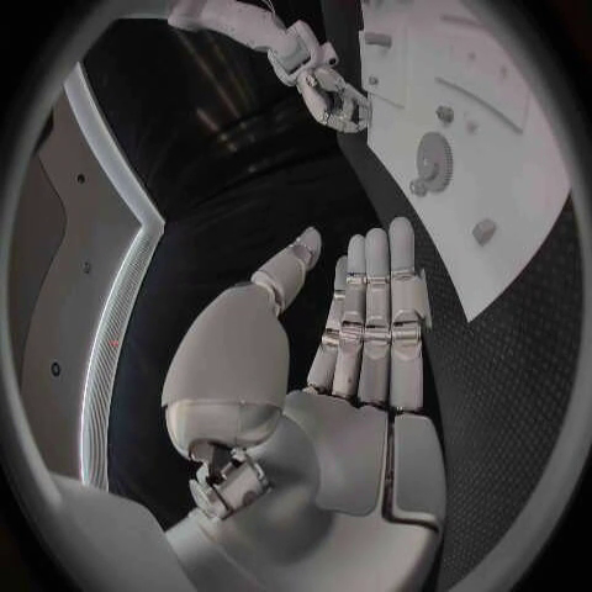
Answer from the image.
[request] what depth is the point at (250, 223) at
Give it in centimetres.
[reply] 108.6 centimeters
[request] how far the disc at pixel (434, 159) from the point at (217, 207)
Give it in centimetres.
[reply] 153.6 centimeters
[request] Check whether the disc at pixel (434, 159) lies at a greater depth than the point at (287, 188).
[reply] no
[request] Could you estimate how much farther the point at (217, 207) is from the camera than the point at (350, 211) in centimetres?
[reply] 34.2 centimeters
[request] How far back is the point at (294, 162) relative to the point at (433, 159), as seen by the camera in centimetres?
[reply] 120.9 centimeters
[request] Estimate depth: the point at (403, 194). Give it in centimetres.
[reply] 25.7 centimeters
